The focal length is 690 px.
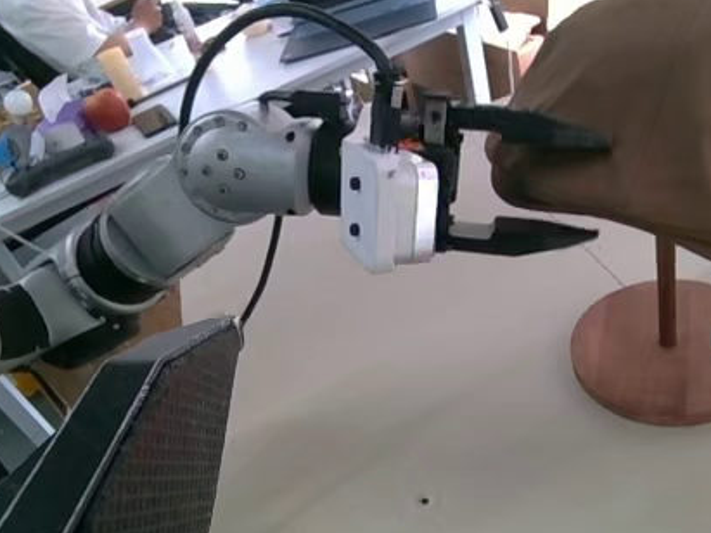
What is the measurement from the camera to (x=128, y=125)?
1331 millimetres

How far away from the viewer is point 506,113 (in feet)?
1.13

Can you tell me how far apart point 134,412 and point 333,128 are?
297mm

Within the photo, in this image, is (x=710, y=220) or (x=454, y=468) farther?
(x=454, y=468)

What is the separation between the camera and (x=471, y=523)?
42.4 centimetres

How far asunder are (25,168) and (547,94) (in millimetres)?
1100

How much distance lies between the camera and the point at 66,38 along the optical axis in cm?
161.8

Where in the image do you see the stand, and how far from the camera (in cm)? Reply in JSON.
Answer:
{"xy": [665, 346], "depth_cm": 47.4}

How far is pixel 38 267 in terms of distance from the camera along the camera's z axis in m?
0.45

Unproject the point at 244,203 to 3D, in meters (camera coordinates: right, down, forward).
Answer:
(-0.059, -0.034, 0.372)

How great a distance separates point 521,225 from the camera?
13.67 inches

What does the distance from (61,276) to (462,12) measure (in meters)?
1.10

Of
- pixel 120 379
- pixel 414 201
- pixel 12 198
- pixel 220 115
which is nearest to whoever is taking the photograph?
pixel 120 379

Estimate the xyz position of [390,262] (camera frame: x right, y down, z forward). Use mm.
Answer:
(15, -2, 292)

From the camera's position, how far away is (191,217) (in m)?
0.40

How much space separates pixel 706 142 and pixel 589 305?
0.24 meters

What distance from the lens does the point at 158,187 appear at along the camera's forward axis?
0.39 meters

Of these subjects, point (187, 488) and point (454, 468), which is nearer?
point (187, 488)

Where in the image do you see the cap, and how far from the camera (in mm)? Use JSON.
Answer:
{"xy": [704, 120], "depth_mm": 319}
